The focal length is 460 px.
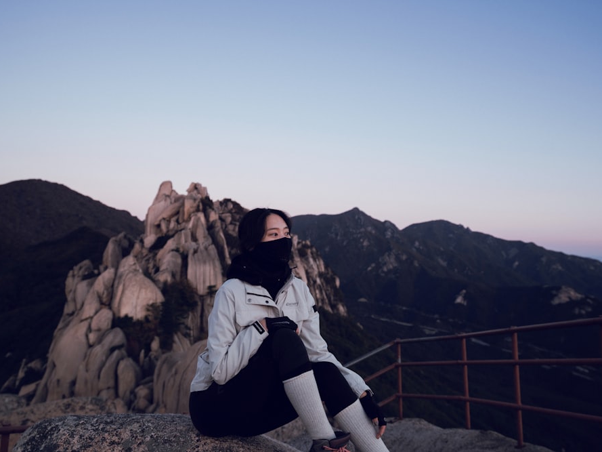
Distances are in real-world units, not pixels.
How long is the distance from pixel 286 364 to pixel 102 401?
1958 cm

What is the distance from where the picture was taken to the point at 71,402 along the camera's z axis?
18.3 meters

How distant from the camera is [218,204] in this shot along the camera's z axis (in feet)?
182

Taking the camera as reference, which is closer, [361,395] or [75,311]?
[361,395]

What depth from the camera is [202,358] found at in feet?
10.9

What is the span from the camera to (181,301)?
3443cm

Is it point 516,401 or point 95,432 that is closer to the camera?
point 95,432

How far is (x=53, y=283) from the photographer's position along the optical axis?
227 feet

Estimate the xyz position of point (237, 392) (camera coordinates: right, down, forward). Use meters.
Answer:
(-0.41, 1.07, 2.98)

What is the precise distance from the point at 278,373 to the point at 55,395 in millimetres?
31801

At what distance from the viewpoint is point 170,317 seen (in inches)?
1276

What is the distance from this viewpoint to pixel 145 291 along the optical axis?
33064mm

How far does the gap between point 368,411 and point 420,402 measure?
66200 mm

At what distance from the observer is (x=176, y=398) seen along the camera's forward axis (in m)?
19.0

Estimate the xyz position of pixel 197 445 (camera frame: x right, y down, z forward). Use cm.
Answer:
(-71, 151, 320)

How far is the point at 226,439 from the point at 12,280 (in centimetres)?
8516

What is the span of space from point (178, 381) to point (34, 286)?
208ft

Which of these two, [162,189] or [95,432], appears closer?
[95,432]

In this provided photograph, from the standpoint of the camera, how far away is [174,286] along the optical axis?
3532 cm

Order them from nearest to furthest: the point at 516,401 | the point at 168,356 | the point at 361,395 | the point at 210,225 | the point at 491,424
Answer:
1. the point at 361,395
2. the point at 516,401
3. the point at 168,356
4. the point at 210,225
5. the point at 491,424

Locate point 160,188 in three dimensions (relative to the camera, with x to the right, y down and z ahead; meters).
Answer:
(-14.17, -3.75, 47.03)

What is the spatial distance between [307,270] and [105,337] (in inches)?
1707

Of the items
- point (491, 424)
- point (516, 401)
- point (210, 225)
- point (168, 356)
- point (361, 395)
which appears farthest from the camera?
point (491, 424)
